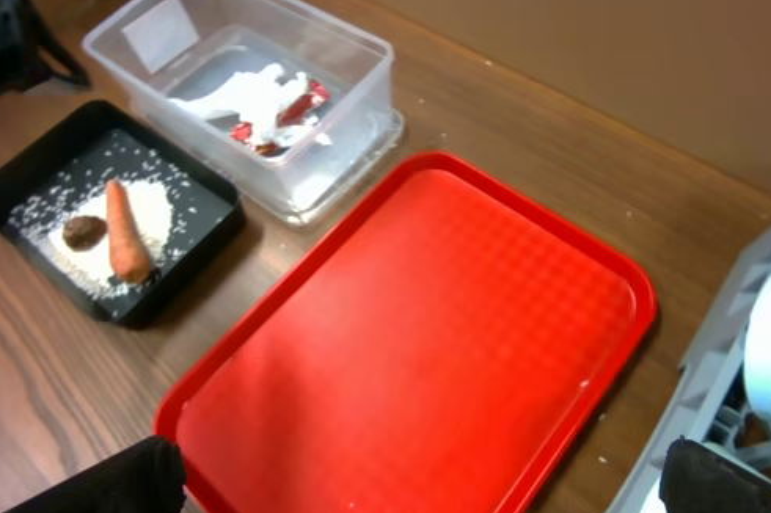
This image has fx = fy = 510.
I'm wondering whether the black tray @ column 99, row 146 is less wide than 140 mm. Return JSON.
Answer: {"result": false}
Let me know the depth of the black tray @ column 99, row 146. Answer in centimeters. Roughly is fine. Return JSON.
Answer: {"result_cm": 62}
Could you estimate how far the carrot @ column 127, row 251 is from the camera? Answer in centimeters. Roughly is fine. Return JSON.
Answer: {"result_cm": 50}
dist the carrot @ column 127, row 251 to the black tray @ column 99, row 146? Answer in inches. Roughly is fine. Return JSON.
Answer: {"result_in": 8}
